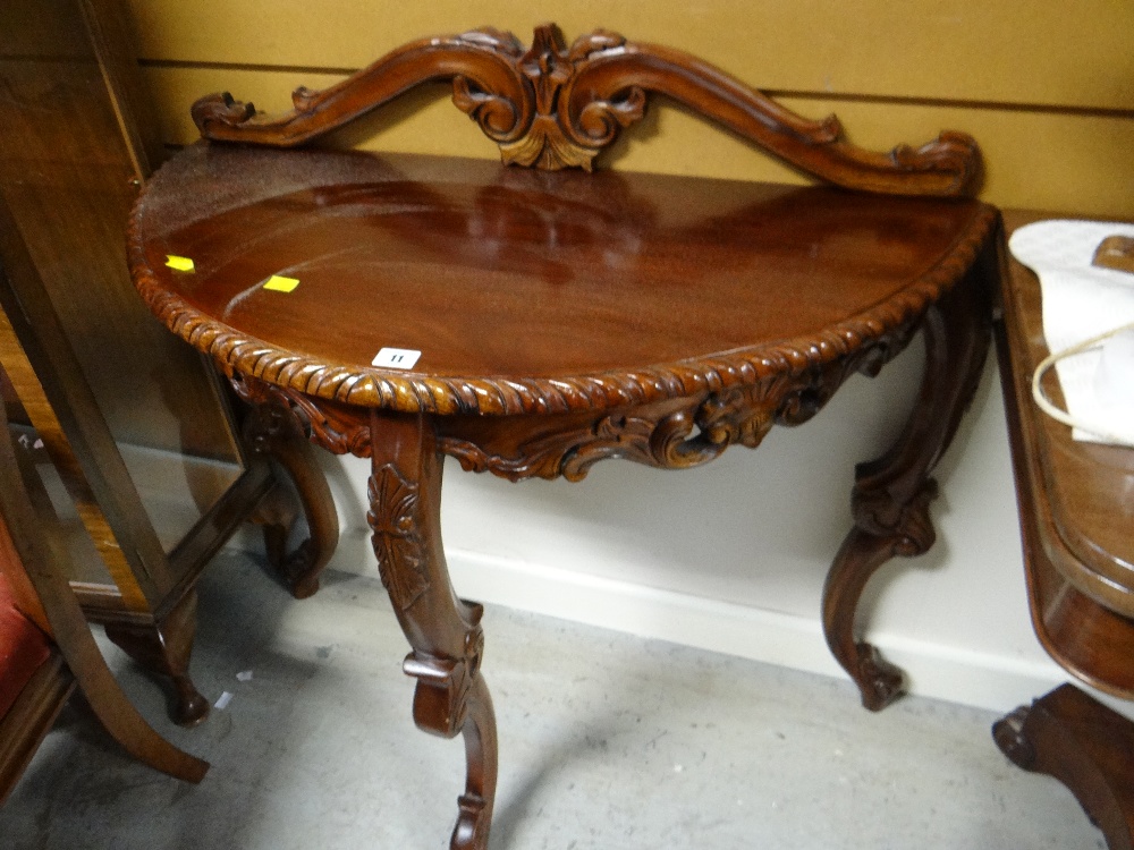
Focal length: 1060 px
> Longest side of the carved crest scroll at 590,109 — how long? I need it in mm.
897 millimeters
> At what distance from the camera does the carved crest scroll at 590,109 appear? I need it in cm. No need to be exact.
124 centimeters
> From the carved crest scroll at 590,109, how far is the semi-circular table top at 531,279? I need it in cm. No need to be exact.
29 centimeters
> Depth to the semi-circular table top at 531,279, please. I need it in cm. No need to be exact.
106 centimeters
